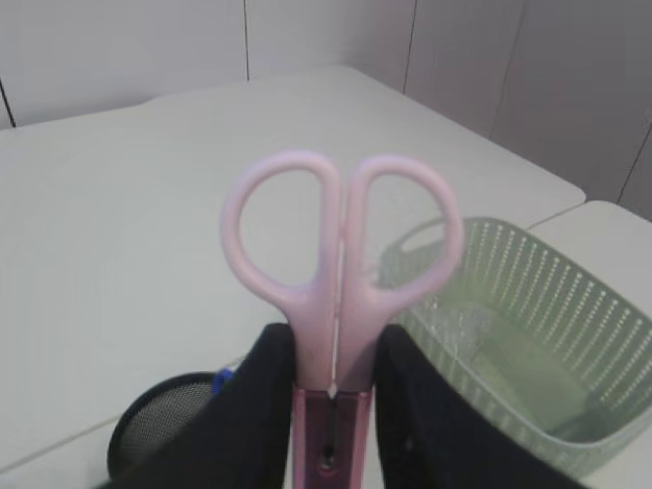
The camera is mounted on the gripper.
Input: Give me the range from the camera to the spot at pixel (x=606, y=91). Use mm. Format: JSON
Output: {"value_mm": 1170}
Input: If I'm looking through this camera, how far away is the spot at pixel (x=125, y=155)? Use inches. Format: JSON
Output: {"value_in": 27.6}
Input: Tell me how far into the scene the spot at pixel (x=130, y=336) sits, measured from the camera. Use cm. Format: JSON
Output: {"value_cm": 45.7}
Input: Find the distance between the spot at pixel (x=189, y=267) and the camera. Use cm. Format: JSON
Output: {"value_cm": 53.1}
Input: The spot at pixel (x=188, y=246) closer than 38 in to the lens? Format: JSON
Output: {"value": true}
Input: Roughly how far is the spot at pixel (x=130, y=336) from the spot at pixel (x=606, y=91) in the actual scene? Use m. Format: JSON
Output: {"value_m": 1.162}
